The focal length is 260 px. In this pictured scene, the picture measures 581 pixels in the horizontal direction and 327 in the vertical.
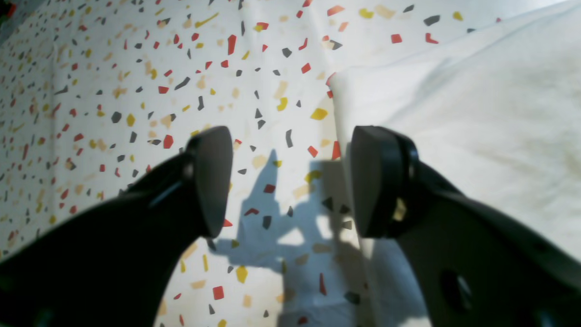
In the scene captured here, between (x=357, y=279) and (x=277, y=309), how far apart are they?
62mm

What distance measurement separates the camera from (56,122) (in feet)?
1.063

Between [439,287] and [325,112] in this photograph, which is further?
[325,112]

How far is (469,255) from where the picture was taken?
0.059m

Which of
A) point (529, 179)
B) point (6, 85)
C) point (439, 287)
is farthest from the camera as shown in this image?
point (6, 85)

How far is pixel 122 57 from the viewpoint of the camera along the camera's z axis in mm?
303

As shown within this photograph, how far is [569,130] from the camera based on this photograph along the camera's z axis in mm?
132

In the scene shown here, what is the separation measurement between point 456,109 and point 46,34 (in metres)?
0.524

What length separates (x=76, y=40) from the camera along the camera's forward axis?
34.4 cm

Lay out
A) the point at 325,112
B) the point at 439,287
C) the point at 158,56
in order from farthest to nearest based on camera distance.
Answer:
the point at 158,56
the point at 325,112
the point at 439,287

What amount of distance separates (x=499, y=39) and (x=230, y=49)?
20.9cm

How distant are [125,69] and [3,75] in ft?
0.910

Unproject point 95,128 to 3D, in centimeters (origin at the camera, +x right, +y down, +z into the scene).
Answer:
(-21.7, -3.9, 29.5)

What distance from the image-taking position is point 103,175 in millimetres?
276

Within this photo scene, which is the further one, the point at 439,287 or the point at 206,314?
the point at 206,314

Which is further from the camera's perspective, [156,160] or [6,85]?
[6,85]

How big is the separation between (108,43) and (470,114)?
382mm

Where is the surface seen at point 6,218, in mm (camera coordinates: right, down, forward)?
(-348, 68, 324)

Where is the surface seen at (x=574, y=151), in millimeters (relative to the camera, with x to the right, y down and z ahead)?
(149, -6, 130)

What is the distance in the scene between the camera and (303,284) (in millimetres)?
180

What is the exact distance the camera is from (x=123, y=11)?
319 millimetres

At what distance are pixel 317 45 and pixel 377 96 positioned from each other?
6.8cm

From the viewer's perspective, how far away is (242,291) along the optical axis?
19.5cm
